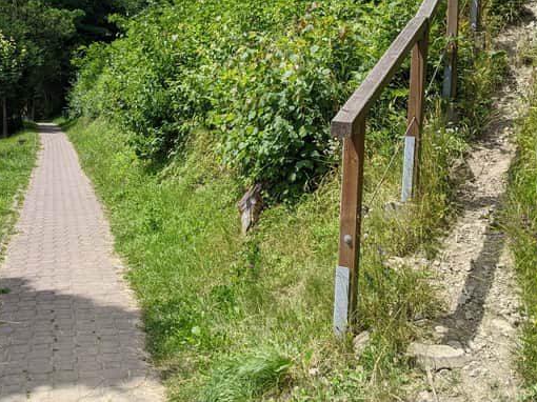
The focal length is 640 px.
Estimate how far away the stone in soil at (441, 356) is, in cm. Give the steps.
Endpoints: (407, 355), (468, 359)
Real span ≈ 29.3 cm
Span in the image = √((468 - 407)² + (359 - 355)²) = 61 px
Depth = focal length · real span / span in the image = 640 · 29.3 / 61 = 307.4 cm
